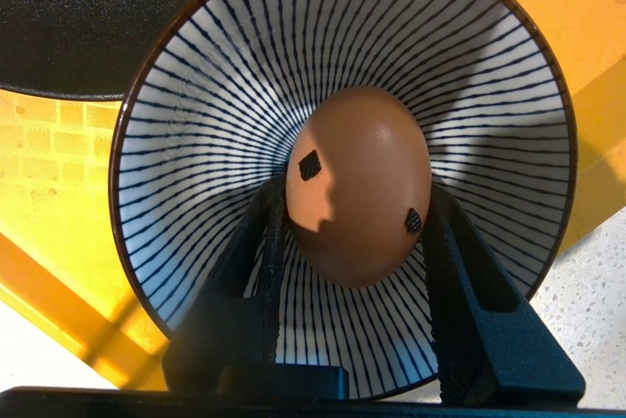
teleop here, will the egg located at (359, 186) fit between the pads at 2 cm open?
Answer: No
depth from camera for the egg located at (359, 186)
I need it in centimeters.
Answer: 8.8 cm
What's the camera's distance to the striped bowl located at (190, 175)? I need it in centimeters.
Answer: 10.6 cm
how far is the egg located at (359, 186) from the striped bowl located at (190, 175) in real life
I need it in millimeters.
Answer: 50 mm
